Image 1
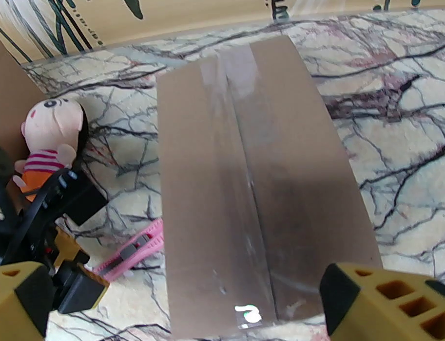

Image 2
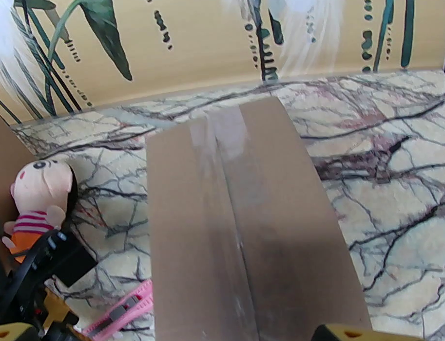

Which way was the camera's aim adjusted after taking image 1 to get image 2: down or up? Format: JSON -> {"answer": "up"}
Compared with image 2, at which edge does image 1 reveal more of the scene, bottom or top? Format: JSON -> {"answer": "bottom"}
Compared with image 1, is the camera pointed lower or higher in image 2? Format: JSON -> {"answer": "higher"}
